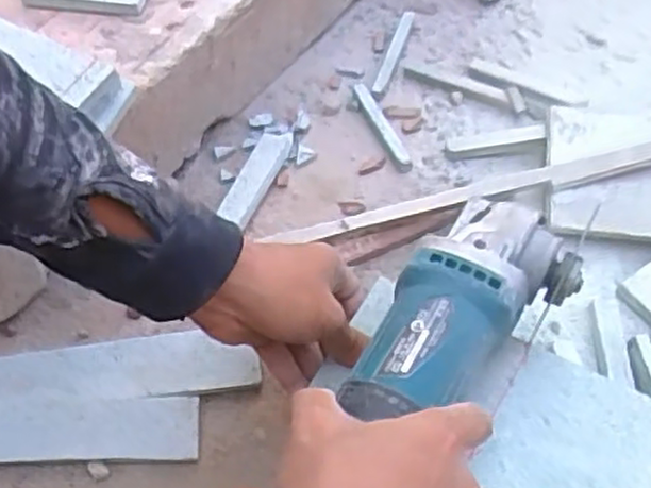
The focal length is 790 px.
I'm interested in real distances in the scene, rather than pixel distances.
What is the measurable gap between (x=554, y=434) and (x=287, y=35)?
0.394 meters

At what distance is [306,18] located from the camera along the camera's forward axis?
68.8cm

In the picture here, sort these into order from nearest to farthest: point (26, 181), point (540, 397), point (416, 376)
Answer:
point (26, 181) < point (416, 376) < point (540, 397)

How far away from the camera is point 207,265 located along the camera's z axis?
384 mm

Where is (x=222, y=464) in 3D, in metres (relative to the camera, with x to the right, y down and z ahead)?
(-0.065, 0.140, 0.486)

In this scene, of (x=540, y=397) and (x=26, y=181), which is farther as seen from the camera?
(x=540, y=397)

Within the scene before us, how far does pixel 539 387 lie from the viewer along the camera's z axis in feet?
1.526

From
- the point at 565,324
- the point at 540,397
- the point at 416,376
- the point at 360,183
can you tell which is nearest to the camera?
the point at 416,376

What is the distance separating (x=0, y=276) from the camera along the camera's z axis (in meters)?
0.498

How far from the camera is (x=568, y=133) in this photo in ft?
2.010

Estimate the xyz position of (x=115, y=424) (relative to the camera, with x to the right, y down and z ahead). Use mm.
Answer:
(-133, 115, 480)

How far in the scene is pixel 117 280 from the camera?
0.370 m

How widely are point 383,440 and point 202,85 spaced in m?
0.352

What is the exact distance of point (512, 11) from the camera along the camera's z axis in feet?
2.435

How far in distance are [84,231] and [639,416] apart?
0.322m

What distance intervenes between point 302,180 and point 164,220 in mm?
276

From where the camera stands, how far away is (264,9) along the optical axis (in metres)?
0.626

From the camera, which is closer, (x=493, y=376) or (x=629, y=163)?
(x=493, y=376)

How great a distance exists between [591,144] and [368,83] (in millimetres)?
185

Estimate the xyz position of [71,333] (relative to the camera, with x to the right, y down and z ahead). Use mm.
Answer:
(-180, 63, 540)

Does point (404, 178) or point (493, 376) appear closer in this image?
point (493, 376)

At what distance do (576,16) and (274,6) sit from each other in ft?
0.918

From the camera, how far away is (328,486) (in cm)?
31.4
